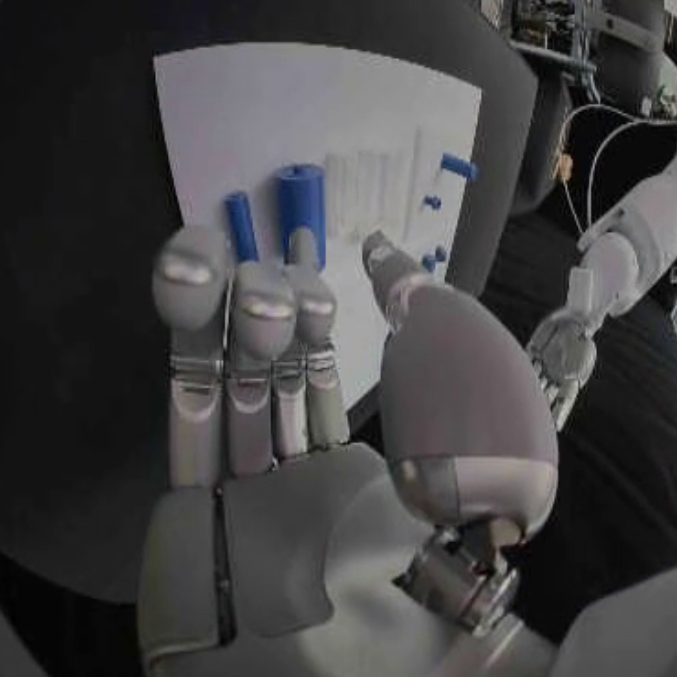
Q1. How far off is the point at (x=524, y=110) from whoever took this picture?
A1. About 36.1 centimeters

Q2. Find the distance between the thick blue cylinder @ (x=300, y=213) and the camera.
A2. About 14.5 centimeters

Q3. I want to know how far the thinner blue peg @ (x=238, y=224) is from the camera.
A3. About 13.5 centimeters

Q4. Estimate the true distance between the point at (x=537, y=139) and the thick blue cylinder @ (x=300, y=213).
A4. About 141.1 centimeters

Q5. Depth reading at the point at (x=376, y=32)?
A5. About 12.7 centimeters

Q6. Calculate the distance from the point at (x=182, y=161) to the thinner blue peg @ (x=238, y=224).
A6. About 4.6 centimeters

